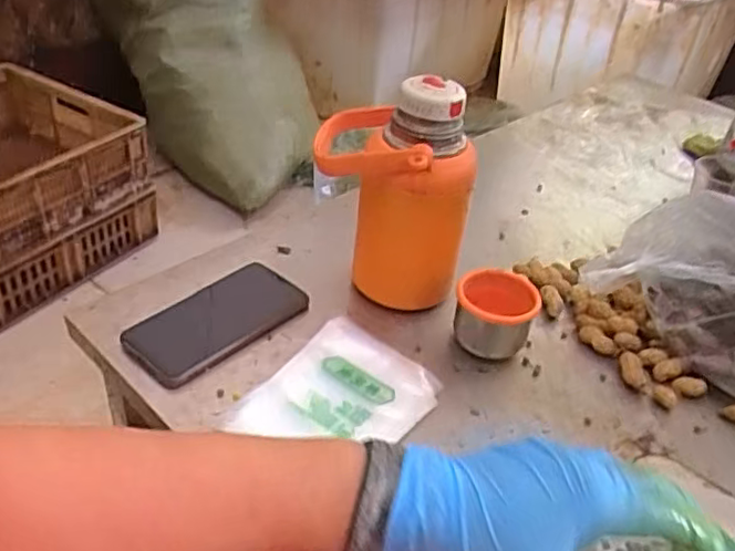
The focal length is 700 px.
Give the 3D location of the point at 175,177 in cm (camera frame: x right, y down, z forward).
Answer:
(-49.5, -25.2, 180.9)

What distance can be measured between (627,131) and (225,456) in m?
0.917

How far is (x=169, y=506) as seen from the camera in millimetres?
292

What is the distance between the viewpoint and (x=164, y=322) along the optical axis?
2.000 feet

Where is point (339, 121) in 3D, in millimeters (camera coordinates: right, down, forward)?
(-26, -140, 638)

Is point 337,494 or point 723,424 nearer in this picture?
point 337,494

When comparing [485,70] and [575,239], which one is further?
[485,70]

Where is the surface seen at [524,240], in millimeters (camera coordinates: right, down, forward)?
(174, -39, 781)

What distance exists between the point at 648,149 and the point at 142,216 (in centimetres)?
99.9

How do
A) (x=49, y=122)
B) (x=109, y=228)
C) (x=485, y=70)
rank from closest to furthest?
(x=109, y=228), (x=49, y=122), (x=485, y=70)

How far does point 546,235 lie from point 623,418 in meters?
0.275

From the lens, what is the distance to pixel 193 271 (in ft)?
2.202

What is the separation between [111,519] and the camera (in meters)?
0.288

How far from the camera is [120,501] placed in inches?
11.38

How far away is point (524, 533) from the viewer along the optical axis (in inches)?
11.88

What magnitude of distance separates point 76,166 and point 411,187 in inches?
36.47

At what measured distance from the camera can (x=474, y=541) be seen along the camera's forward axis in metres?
0.298

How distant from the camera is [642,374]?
1.982 feet

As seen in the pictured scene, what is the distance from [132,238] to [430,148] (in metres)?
1.074

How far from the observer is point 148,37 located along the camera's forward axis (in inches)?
63.04

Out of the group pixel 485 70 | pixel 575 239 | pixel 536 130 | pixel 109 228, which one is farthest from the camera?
pixel 485 70

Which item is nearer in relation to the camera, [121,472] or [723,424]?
[121,472]

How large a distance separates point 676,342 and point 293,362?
1.086 ft
